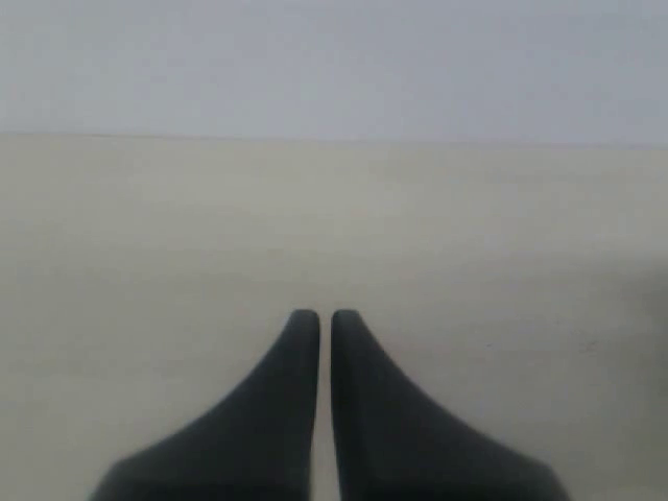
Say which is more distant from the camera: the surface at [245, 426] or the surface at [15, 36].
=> I think the surface at [15, 36].
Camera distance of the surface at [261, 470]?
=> The surface at [261, 470] sits about 5.3 cm away.
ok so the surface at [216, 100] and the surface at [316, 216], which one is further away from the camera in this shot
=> I think the surface at [216, 100].
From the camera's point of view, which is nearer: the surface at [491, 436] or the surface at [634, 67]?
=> It looks like the surface at [491, 436] is nearer.
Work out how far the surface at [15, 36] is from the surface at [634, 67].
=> About 71.4 cm.
